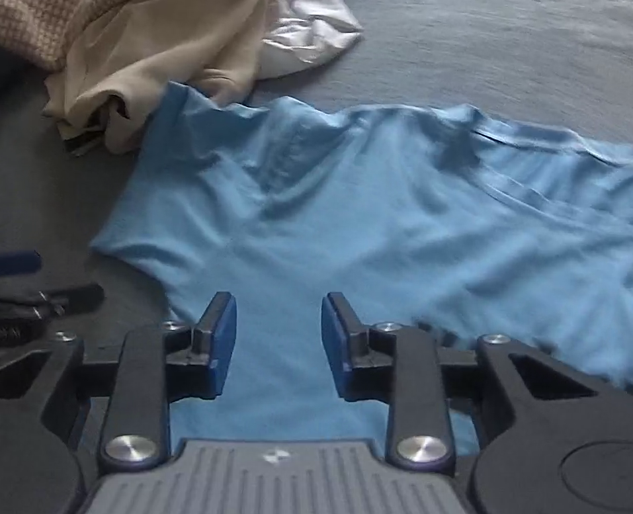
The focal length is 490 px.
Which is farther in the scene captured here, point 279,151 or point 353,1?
point 353,1

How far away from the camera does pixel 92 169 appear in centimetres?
46.1

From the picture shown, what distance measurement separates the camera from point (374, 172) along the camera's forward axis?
38.2 centimetres

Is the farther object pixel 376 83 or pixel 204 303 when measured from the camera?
pixel 376 83

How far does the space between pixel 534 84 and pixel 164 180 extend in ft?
1.12

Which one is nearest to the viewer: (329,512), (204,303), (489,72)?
(329,512)

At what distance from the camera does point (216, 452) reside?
0.06 metres

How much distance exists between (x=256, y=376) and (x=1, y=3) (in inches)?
22.94

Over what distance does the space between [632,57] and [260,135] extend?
0.37 m

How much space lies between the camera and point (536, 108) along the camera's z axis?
1.254 ft

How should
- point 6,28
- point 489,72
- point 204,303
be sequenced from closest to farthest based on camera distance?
point 204,303 → point 489,72 → point 6,28

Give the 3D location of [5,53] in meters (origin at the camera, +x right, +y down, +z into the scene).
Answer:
(-0.431, -0.272, 0.549)

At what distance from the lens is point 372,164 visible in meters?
0.39

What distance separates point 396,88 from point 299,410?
11.49 inches

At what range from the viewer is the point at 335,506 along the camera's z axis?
54mm

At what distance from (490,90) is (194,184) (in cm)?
27.2

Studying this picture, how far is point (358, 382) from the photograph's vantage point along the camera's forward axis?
0.10m

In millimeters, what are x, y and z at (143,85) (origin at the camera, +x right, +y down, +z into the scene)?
(-153, -151, 406)

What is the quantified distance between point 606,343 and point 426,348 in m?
0.24

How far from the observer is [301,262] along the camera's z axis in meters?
0.34

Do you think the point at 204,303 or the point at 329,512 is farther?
the point at 204,303

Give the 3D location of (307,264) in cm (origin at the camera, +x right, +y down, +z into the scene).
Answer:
(-0.6, 0.5, 34.1)

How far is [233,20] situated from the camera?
0.47 meters
